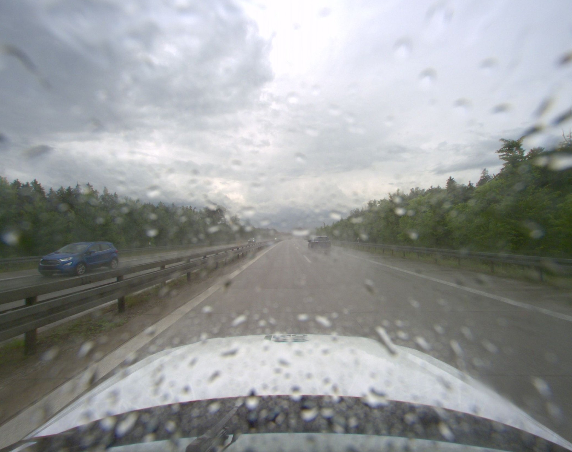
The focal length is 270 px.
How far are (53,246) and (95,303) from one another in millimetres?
22068

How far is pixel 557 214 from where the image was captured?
11843mm

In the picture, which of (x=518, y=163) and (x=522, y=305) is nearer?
(x=522, y=305)

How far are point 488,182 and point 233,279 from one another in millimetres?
14890

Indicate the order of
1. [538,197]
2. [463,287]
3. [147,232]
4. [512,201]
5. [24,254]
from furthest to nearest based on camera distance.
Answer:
[147,232] > [24,254] > [512,201] > [538,197] > [463,287]

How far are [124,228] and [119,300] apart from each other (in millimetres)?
31021

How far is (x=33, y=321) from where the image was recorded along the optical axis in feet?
11.1

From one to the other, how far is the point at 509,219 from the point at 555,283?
6.82m

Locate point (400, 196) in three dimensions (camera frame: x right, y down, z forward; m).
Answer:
(11.94, -3.03, 28.19)

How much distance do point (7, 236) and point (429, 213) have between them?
31.5 metres

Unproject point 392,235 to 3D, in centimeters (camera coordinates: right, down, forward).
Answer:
(1143, 109, 2879)

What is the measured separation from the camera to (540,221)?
1203 cm

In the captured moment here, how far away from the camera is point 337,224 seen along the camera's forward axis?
53225 mm

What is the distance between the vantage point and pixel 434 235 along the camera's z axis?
2072 cm

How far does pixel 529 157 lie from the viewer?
43.4 feet

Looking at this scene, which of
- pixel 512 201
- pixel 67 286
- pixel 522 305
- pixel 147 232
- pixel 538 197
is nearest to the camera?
pixel 67 286

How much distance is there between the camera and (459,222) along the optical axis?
1676 cm

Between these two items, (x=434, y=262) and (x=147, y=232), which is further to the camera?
(x=147, y=232)

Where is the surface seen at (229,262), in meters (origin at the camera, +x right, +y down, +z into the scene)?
(-3.49, 2.24, 16.03)

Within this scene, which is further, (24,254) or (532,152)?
(24,254)

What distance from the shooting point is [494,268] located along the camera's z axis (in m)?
12.4

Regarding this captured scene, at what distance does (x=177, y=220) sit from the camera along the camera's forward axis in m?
46.9

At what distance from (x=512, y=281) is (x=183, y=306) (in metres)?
9.92
